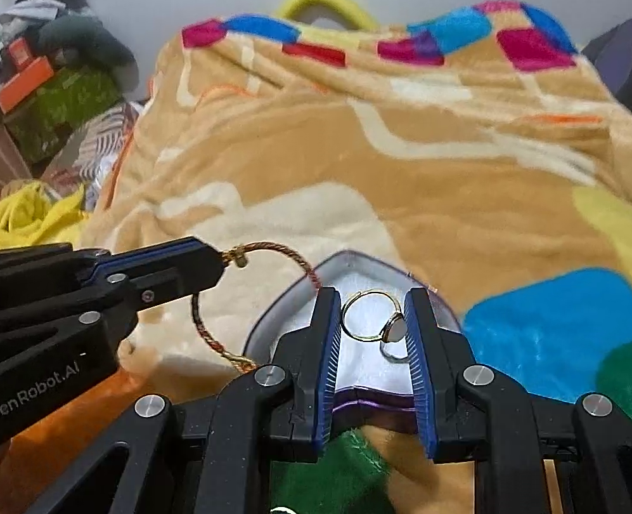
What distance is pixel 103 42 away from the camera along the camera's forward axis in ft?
4.330

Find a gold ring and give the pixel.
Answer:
[373,315]

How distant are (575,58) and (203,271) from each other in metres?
0.592

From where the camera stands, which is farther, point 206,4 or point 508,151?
point 206,4

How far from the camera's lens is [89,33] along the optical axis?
1.250m

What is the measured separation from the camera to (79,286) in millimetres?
136

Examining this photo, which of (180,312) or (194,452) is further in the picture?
(180,312)

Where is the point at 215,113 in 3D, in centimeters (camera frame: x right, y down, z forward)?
(-14.0, -18.9, 49.6)

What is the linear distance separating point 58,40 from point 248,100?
52.76 inches

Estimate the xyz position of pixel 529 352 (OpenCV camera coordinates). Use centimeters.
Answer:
(10.3, 5.0, 16.9)

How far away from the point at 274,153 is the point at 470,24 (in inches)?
18.15

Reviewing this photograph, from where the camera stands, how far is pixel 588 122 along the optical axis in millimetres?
323

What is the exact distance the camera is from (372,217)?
10.55 inches

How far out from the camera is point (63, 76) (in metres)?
1.271

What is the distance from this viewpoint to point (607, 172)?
0.304 meters

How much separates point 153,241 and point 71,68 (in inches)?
61.48

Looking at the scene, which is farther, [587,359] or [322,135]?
[322,135]

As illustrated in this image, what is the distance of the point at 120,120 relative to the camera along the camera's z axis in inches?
38.21
